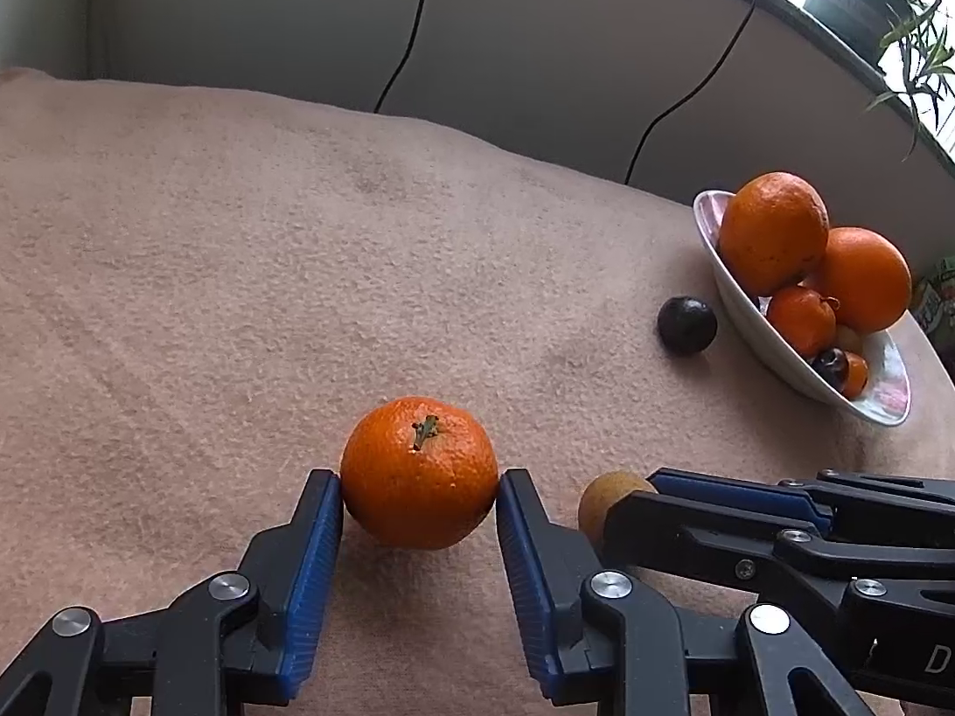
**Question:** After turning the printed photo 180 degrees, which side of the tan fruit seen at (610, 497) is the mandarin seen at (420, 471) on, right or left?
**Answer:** right

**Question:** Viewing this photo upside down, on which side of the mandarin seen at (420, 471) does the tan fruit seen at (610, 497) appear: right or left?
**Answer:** left

